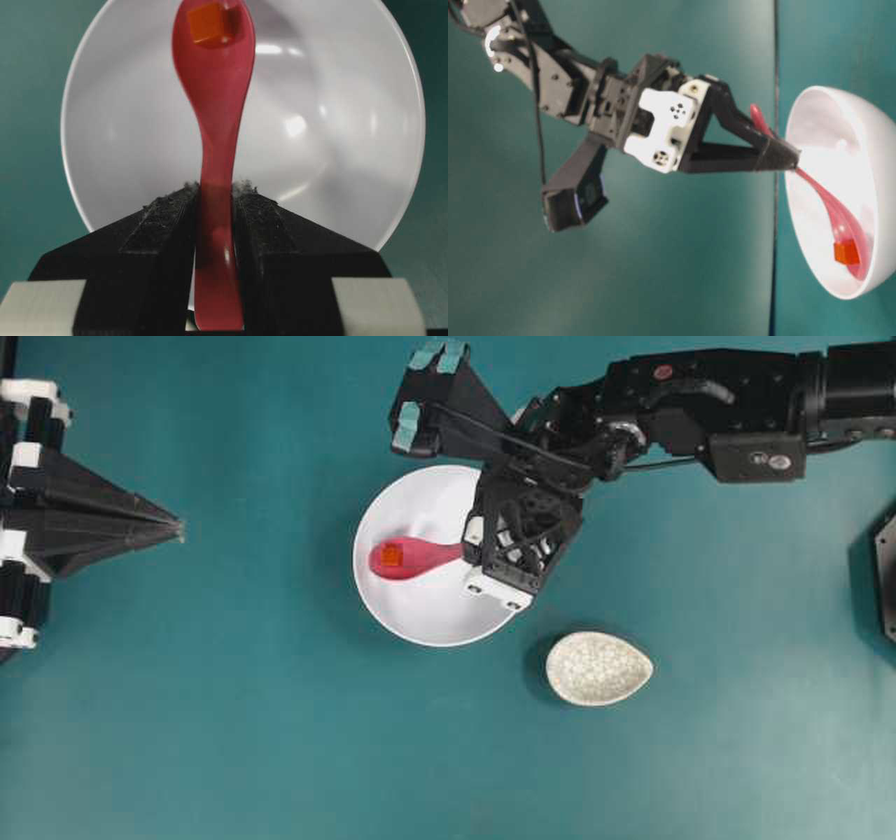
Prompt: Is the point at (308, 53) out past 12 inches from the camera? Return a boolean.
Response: False

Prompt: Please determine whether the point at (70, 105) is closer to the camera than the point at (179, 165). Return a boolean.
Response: True

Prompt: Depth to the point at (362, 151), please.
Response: 8.2 inches.

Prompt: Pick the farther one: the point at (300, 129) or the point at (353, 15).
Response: The point at (300, 129).

